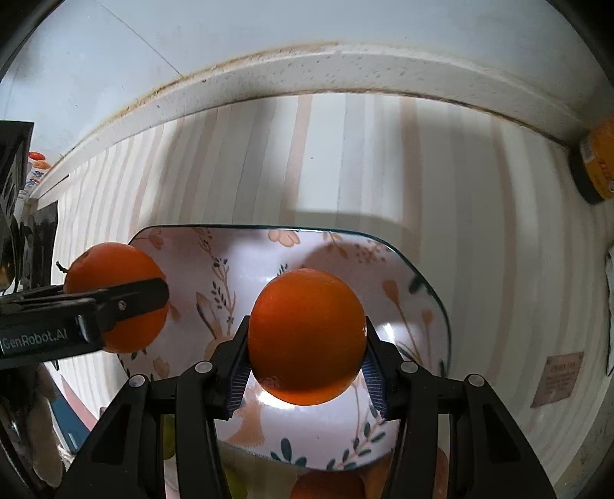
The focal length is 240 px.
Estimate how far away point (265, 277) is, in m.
0.152
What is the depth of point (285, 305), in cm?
9.0
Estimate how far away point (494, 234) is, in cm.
12.5
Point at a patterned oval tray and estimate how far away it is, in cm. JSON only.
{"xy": [216, 269], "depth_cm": 16.0}
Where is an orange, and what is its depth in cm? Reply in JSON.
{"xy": [307, 331], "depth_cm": 8.5}
